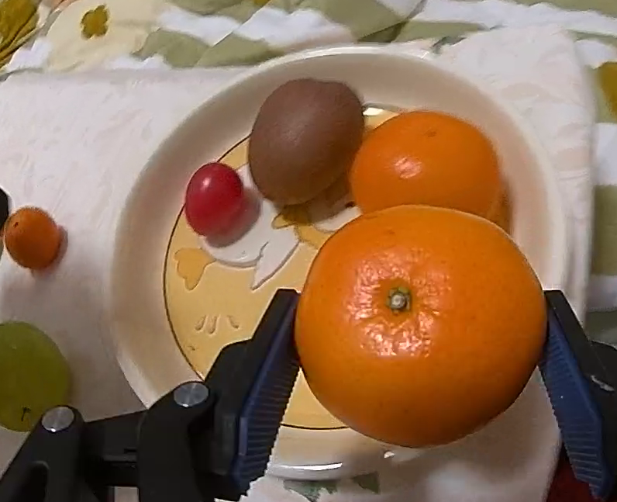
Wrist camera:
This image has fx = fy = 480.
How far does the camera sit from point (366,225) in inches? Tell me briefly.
About 4.3 inches from the camera.
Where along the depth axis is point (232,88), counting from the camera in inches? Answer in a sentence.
The camera is 9.4 inches from point (232,88).
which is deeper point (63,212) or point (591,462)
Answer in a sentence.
My answer is point (63,212).
